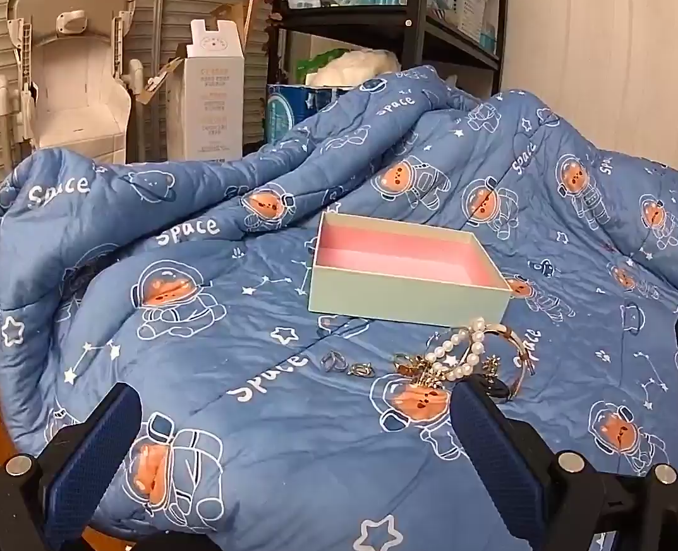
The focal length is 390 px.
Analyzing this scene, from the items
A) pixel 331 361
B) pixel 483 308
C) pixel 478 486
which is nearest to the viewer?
pixel 478 486

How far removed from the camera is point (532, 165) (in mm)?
575

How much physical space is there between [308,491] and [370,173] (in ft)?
1.639

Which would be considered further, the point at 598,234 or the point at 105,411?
the point at 598,234

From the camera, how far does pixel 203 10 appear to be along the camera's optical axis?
4.421 ft

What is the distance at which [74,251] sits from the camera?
302mm

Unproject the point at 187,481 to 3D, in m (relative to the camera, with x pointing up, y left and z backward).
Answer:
(-0.126, 0.088, -0.198)

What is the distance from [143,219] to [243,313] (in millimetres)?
155

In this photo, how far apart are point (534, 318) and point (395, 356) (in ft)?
0.647

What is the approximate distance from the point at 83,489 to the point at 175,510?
170 millimetres

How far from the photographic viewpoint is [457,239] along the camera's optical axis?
48.7 centimetres

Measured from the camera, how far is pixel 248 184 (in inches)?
19.54

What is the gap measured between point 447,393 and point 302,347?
12.5 cm

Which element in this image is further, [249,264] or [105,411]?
[249,264]

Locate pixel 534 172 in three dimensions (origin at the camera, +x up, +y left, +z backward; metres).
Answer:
(0.170, -0.333, -0.577)

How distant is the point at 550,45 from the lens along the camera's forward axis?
45.61 inches

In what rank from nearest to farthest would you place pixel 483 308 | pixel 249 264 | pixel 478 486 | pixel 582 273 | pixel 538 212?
pixel 478 486 → pixel 483 308 → pixel 249 264 → pixel 582 273 → pixel 538 212

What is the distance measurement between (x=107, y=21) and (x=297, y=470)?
4.838ft

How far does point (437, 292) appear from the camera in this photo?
1.172ft

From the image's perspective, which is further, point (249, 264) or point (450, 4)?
point (450, 4)

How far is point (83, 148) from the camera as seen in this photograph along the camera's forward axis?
96.9 cm

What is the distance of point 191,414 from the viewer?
23.1 cm

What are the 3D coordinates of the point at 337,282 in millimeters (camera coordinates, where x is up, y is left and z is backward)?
(-7, 2, -354)
